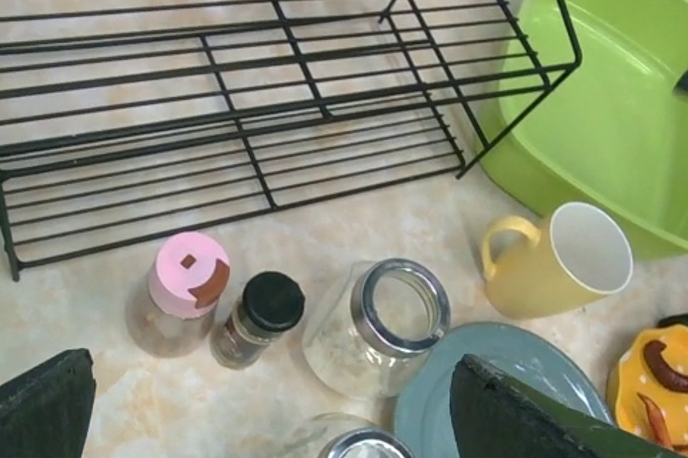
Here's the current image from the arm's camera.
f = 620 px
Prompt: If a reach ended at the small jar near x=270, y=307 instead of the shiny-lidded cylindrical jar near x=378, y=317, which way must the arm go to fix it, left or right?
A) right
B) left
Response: A) right

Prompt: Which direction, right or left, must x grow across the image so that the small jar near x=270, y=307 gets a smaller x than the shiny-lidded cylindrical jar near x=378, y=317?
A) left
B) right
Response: B) right

